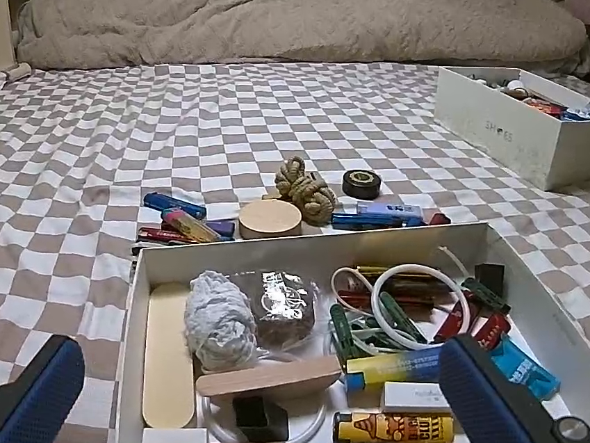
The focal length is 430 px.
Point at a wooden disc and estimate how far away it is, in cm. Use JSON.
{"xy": [270, 219], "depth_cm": 45.1}
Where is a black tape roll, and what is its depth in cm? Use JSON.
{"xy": [363, 183], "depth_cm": 51.7}
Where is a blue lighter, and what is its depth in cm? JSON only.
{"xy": [174, 204], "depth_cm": 49.0}
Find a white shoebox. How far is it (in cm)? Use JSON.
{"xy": [526, 136], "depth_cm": 56.9}
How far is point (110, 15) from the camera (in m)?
1.06
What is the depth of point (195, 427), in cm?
24.6
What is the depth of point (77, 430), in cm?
23.2
